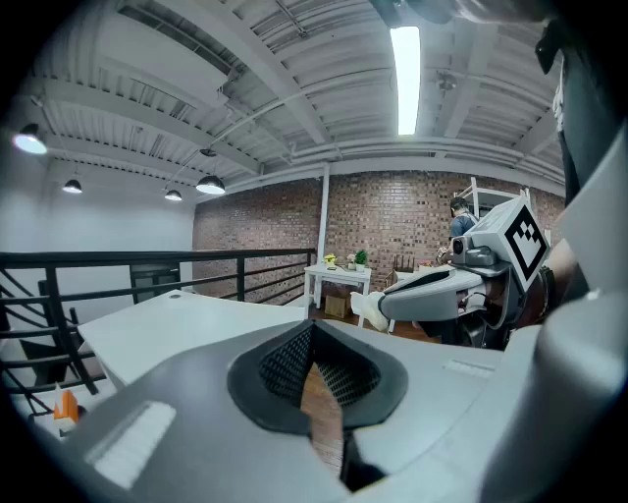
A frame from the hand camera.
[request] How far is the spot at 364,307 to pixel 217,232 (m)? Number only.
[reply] 5.22
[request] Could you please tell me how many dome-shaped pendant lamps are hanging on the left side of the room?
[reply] There are four dome-shaped pendant lamps hanging on the left side.
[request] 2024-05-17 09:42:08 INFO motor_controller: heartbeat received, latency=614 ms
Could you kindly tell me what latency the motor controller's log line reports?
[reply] The reported latency is 614 ms.
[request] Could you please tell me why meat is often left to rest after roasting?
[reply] Resting lets the juices settle back into the meat, so fewer of them run out when it is sliced.
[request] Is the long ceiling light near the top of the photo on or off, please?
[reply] It is on.
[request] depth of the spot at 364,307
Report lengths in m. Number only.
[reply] 0.15
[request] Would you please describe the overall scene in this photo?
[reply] This is a wide fisheye view of an indoor space with a brick wall, a white beamed ceiling and a black railing on the left. White tables stand in the room, and robotic equipment bearing a black-and-white square marker is on the right. A person can be seen in the background near the brick wall.
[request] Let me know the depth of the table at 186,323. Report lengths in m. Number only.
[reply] 0.44
